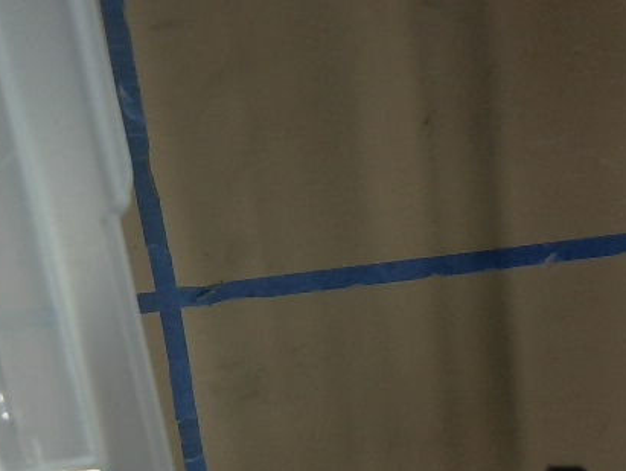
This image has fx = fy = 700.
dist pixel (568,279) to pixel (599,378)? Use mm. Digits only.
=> 55
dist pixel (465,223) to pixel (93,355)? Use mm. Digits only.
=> 202
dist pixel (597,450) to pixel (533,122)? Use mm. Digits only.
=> 170
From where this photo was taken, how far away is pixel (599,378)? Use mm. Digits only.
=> 346
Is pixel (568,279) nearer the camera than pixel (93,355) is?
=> no
